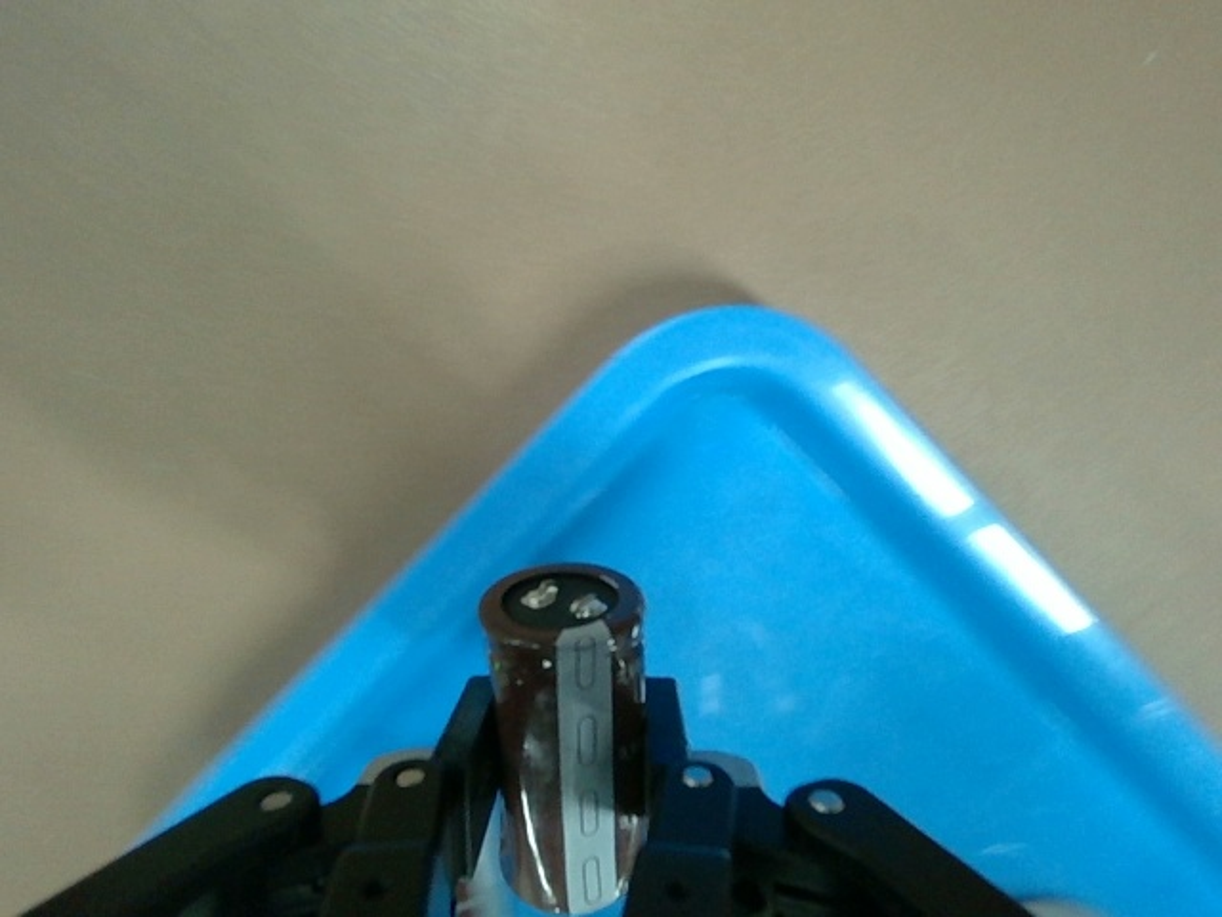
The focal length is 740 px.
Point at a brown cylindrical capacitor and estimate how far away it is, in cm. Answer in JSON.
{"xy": [562, 621], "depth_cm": 12.6}
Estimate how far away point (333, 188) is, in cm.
18.6
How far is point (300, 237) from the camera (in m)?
0.189
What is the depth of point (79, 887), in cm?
9.2
